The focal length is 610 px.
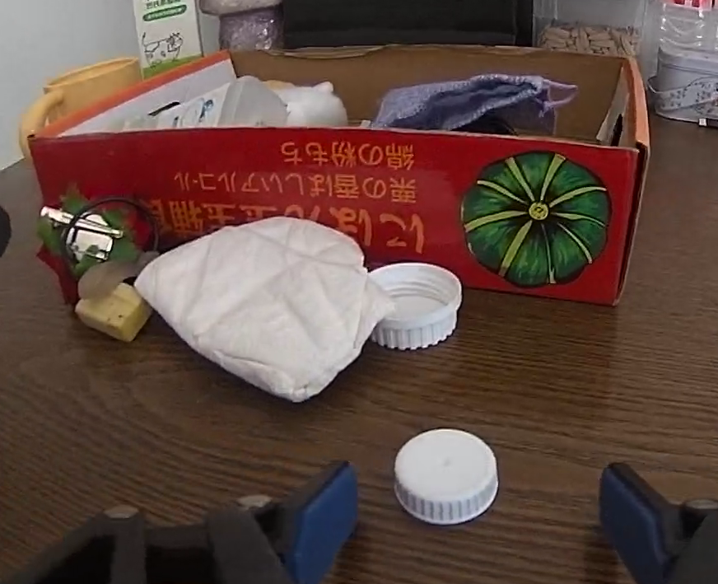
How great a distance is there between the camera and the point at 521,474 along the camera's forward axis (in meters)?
0.173

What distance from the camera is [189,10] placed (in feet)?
2.069

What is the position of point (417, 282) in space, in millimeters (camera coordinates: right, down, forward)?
(23, -4, 245)

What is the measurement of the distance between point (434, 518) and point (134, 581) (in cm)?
10.6

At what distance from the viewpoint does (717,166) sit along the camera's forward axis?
384 mm

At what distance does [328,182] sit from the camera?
0.258 meters

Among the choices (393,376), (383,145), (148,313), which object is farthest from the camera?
(148,313)

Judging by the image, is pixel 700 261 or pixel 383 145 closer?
pixel 383 145

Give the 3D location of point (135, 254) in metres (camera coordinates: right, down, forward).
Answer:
(-0.108, -0.018, 0.281)

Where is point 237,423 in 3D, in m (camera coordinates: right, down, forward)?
(-0.043, 0.044, 0.206)

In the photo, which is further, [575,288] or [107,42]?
[107,42]

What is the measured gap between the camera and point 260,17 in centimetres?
65.4

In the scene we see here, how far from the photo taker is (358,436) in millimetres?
195

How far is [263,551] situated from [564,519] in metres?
0.108

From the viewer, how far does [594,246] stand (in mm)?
228

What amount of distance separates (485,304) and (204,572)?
186mm

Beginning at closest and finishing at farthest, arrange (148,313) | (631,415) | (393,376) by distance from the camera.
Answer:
1. (631,415)
2. (393,376)
3. (148,313)

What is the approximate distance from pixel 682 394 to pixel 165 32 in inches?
25.62

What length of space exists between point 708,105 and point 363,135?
1.324 ft

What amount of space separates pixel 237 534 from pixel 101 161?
0.266m

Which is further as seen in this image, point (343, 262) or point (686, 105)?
point (686, 105)

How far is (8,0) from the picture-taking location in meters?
0.915

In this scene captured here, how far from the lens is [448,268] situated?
0.260m
